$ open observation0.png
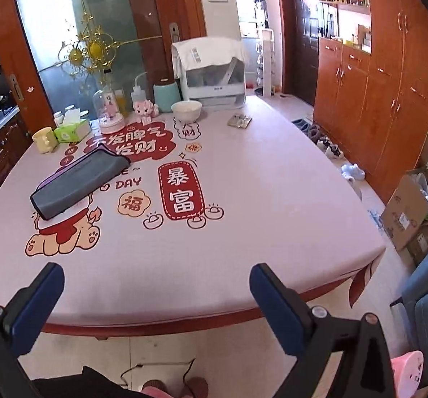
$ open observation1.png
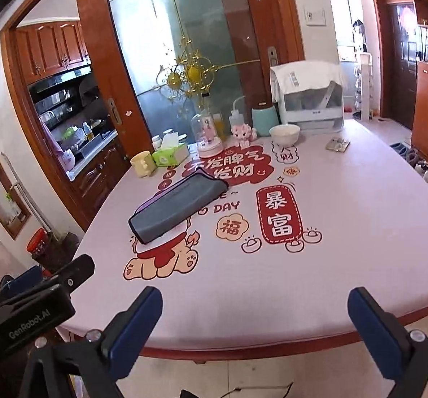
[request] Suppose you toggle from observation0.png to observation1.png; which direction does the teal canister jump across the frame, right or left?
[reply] right
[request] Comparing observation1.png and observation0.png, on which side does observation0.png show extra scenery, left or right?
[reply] right
